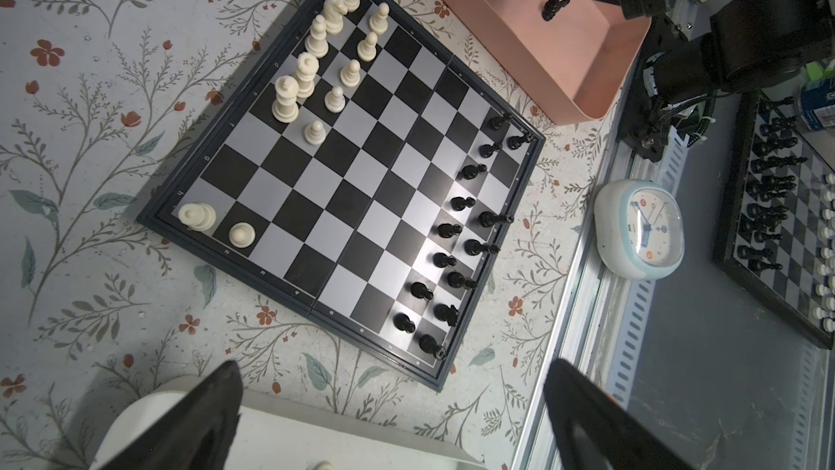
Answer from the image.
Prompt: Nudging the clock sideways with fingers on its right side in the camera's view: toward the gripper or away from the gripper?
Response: toward the gripper

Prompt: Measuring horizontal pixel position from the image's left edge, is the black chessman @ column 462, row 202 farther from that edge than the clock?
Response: no

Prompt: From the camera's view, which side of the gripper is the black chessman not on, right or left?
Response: left

